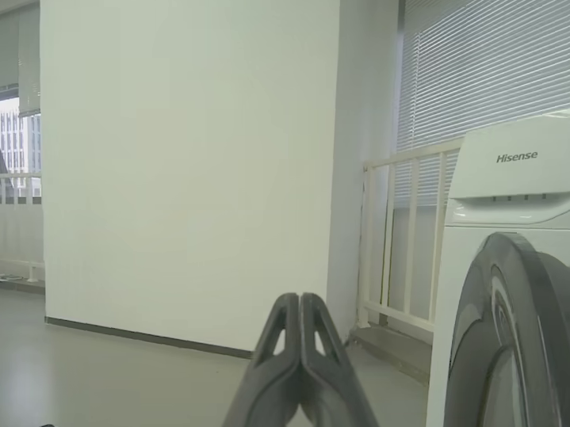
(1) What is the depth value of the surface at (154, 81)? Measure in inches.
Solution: 85.0
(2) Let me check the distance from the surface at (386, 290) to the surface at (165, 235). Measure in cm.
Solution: 123.7
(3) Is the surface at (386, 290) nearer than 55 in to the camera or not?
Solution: No.
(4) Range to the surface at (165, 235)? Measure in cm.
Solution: 213.0
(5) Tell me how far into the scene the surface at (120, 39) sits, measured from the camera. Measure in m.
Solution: 2.203
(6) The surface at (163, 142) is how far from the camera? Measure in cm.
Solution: 214.6
